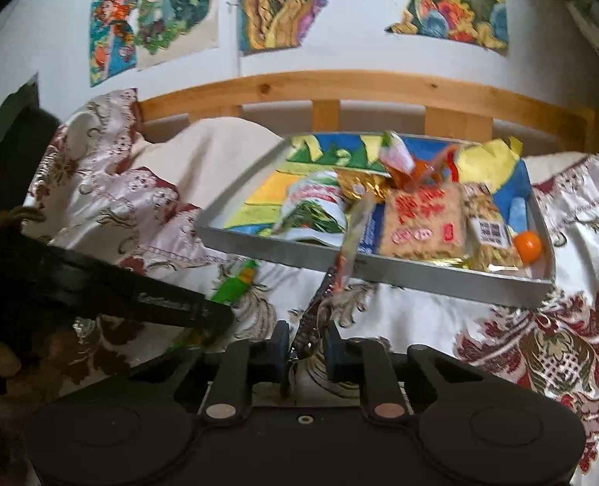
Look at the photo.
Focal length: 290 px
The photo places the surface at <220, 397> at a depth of 5.9 cm.
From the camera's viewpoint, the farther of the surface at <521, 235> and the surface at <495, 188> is the surface at <495, 188>.
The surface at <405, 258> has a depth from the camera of 21.7 cm.
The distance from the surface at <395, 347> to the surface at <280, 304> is 9.6 cm.
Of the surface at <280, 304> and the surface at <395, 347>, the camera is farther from the surface at <280, 304>.
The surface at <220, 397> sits 5.9 cm from the camera.
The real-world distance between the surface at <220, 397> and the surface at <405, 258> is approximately 19.1 cm.
